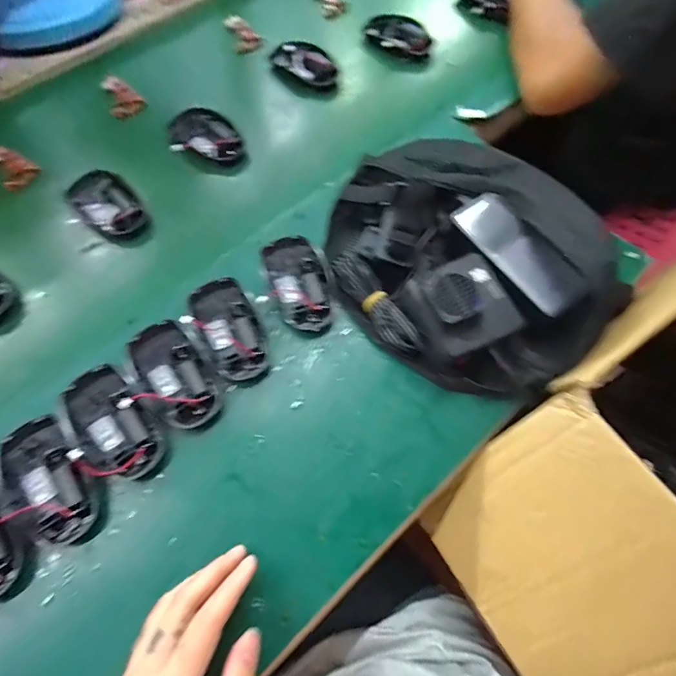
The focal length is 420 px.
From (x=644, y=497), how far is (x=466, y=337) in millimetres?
163

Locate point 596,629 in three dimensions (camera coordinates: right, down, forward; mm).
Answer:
(190, 213, 310)

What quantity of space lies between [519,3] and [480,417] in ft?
1.714

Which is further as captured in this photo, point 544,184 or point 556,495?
point 544,184

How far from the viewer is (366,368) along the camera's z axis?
39.1 centimetres

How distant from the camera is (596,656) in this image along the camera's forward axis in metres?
0.310

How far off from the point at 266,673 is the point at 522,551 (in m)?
0.211

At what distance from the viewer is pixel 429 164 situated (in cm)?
41.7

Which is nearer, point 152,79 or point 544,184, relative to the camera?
point 544,184

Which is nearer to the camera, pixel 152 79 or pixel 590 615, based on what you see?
pixel 590 615

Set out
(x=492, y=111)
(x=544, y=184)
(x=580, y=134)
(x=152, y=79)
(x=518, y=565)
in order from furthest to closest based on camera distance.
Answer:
(x=580, y=134) > (x=152, y=79) > (x=492, y=111) > (x=544, y=184) > (x=518, y=565)

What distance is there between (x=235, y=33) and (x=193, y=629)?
0.731 metres

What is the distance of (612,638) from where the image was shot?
1.000ft

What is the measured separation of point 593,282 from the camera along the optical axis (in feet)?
1.162

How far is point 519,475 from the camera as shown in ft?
1.118

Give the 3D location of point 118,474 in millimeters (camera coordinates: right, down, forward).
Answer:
(-173, 107, 333)

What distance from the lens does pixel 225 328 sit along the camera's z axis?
39.3 centimetres

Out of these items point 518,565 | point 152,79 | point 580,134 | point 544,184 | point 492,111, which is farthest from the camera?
point 580,134

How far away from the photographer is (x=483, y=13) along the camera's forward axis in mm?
605

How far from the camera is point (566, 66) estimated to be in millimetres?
461

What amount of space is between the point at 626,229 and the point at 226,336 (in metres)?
0.779

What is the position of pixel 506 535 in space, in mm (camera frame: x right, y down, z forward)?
(137, 161, 345)

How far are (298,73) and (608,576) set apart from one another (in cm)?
63.6
